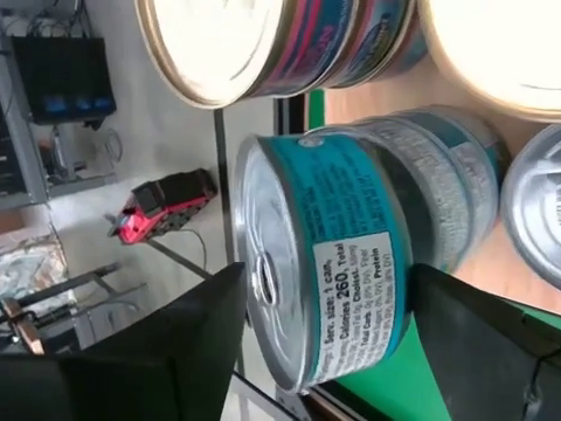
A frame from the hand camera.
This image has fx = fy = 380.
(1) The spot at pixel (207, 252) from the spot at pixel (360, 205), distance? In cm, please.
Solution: approximately 207.7 cm
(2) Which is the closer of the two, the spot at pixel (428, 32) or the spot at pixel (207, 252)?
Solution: the spot at pixel (428, 32)
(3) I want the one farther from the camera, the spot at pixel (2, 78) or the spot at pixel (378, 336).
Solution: the spot at pixel (2, 78)
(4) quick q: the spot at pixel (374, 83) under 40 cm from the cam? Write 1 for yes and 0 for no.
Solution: 1
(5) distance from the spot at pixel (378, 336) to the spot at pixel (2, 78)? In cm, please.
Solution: approximately 280.9 cm
